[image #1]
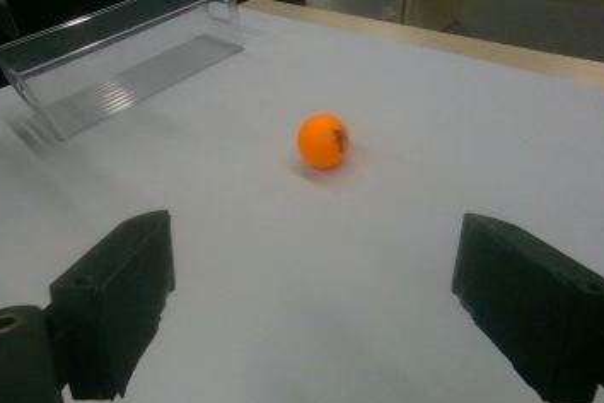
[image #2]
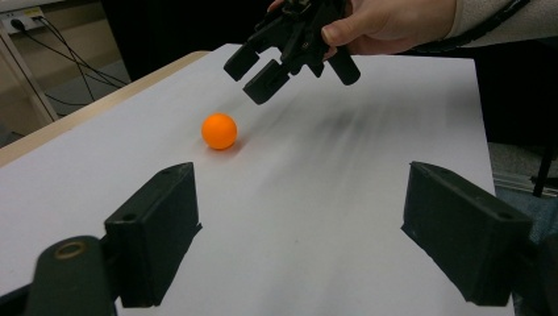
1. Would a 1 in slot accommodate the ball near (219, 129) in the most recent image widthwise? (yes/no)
no
